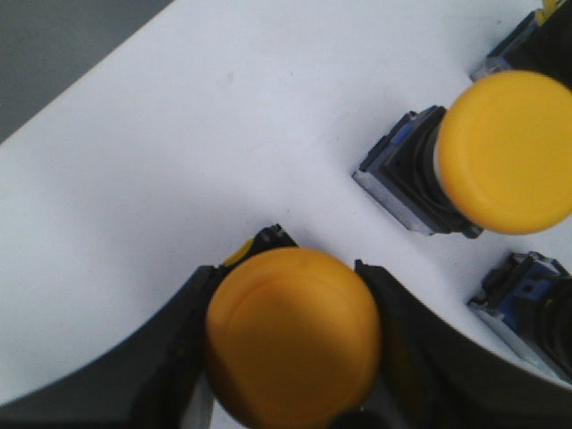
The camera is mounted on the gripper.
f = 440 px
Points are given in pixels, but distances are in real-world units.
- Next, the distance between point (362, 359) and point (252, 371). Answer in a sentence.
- They're about 2.3 cm apart.
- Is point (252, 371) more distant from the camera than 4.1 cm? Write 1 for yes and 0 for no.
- 1
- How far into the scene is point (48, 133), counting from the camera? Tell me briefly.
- Estimated at 16.2 cm.
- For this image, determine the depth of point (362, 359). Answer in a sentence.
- I'd estimate 9.2 cm.
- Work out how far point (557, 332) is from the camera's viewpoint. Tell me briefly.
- Depth: 13.5 cm.
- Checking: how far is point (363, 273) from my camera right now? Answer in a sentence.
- Point (363, 273) sits about 11.7 cm away.
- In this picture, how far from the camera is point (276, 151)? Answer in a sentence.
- I'd say 17.0 cm.
